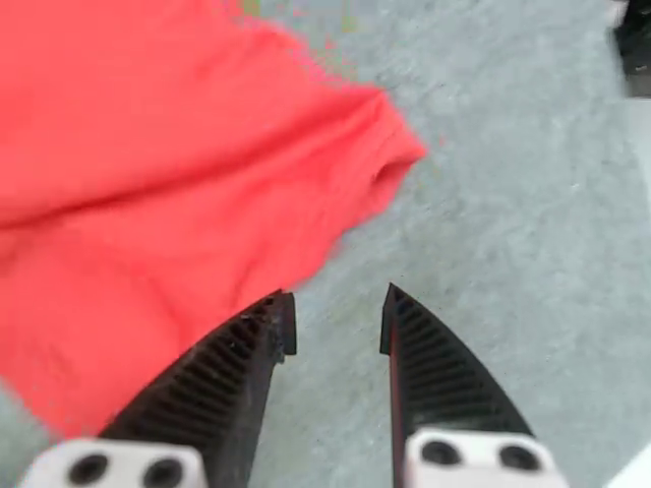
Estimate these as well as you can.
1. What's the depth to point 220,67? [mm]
212 millimetres
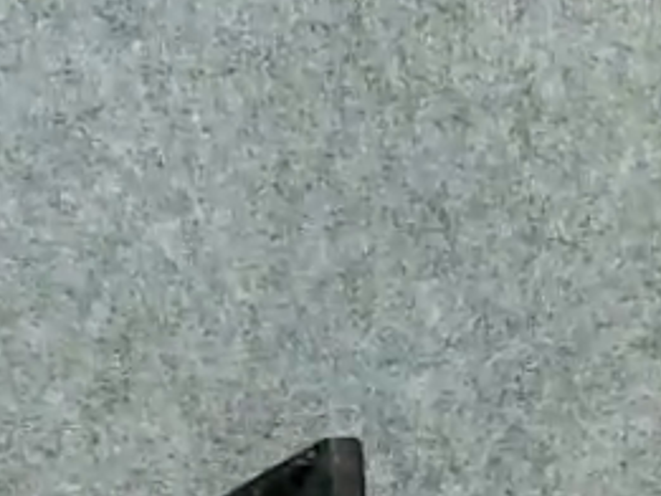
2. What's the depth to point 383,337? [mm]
251 millimetres
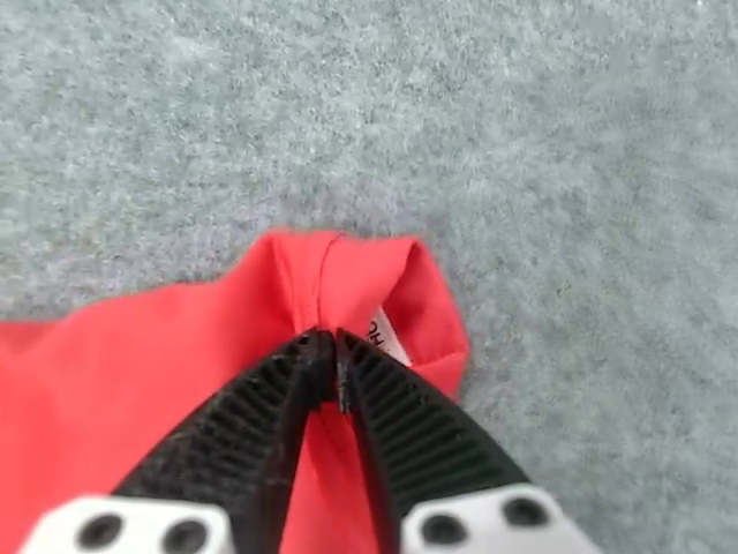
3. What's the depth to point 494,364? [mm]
169 millimetres
